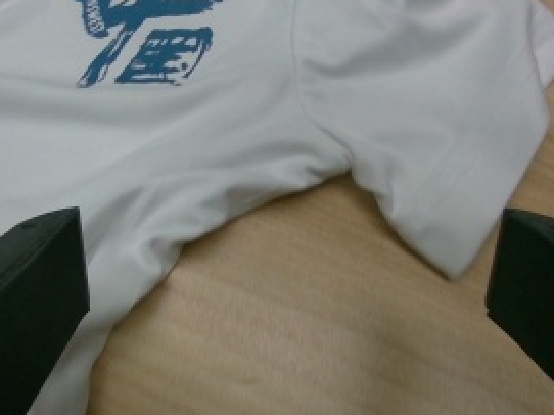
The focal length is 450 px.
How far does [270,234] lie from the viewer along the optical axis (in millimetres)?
137

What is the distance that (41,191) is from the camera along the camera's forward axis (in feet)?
0.424

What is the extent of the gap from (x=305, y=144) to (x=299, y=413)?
8.1 centimetres

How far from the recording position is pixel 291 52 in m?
0.167

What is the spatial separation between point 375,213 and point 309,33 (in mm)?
77

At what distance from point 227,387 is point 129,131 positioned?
3.38 inches

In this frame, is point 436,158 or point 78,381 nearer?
point 78,381

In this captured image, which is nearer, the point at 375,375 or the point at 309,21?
the point at 375,375

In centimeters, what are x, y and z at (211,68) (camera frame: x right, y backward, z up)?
(-2.4, -16.3, 5.2)

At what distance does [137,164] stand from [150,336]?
0.050m

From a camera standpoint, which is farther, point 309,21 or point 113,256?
point 309,21

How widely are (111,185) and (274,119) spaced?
0.059 metres

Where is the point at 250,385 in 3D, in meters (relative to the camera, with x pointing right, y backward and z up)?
(-0.007, -0.118, -0.047)

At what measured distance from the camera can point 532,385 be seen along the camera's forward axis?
125 mm

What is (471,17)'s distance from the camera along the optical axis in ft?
0.595

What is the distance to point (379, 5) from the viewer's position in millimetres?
182

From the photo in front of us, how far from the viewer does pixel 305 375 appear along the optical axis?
121 mm

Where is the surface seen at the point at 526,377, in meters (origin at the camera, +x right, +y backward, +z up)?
(0.068, -0.126, -0.046)

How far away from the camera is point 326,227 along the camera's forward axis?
5.50 inches

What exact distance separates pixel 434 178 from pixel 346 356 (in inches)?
2.55

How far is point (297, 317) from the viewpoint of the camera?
12.7cm
